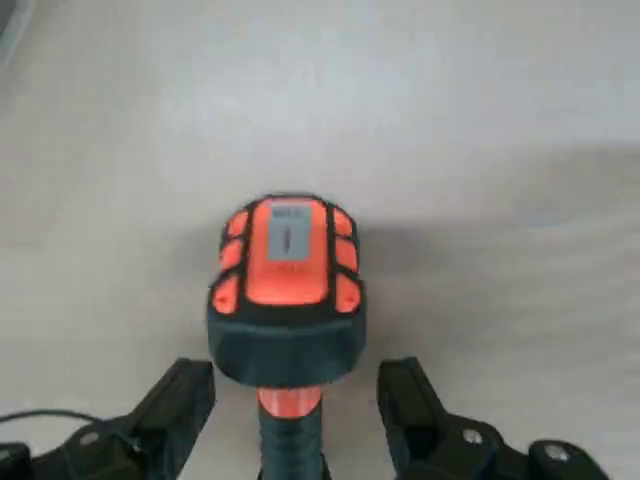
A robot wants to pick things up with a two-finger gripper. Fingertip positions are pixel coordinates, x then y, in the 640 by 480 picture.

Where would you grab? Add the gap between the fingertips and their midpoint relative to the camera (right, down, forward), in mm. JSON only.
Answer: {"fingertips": [[199, 305], [378, 278]], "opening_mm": 81, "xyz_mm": [-16, 21, 173]}

